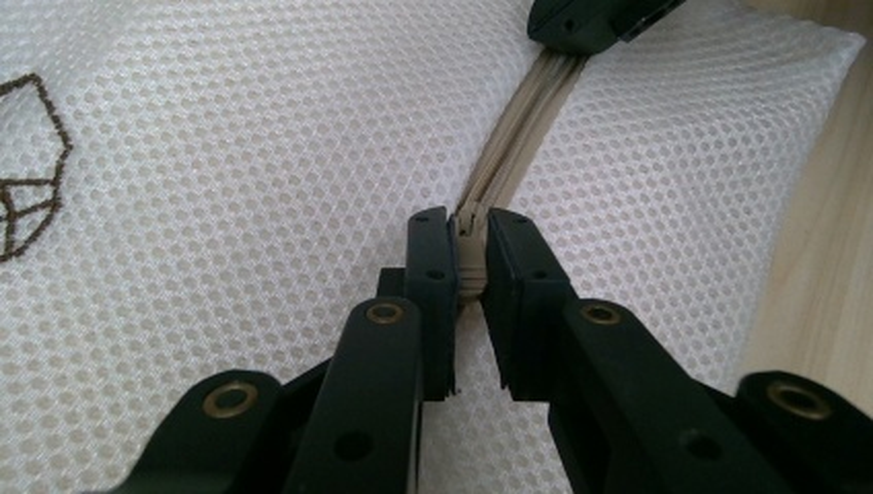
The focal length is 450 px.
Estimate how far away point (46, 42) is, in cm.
11.7
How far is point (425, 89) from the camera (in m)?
0.130
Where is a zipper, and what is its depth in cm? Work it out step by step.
Pixel: (544, 89)
Opposite edges: (478, 161), (520, 179)
Span in pixels = √((520 − 478)² + (179 − 161)²) = 46 px
Real span ≈ 1.3 cm
Distance from the camera = focal length × real span ÷ span in pixels = 450 × 1.3 ÷ 46 = 12.7 cm
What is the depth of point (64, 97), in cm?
11.4
